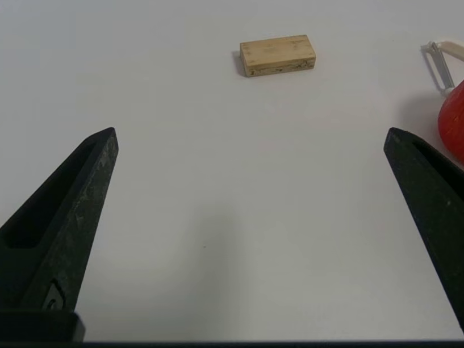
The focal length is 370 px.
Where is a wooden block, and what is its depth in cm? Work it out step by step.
Location: (278, 55)
Edge pixels: (241, 60), (313, 50)
Size in the image = sqrt((313 - 241)**2 + (60 - 50)**2) = 73 px
True size ~ 6.2 cm
Depth = focal length * true size / size in the image = 370 * 6.2 / 73 = 31.4 cm
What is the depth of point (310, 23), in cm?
35.4
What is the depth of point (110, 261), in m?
0.22
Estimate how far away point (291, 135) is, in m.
0.28
